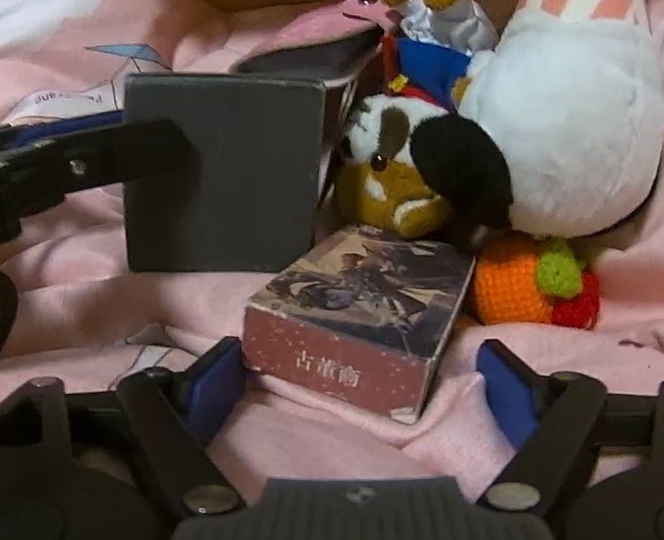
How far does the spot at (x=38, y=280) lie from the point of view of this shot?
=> Approximately 0.216 meters.
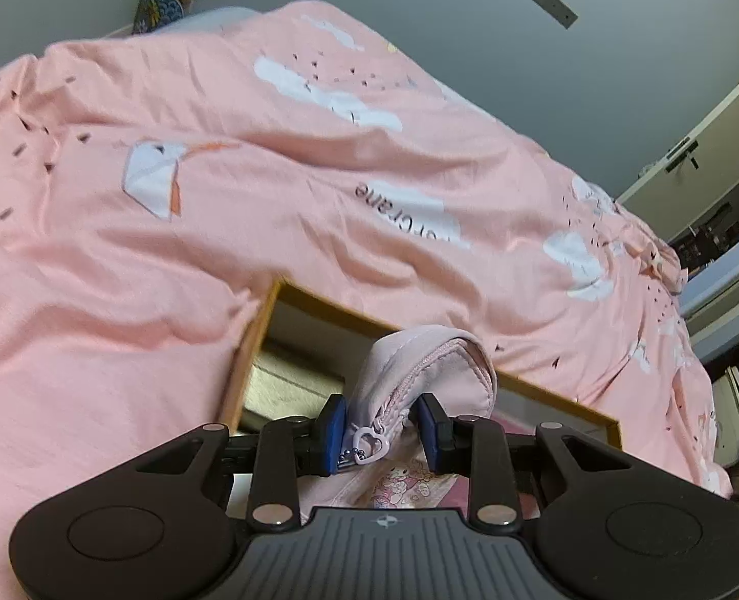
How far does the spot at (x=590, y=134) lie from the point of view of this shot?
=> Approximately 1.593 meters.
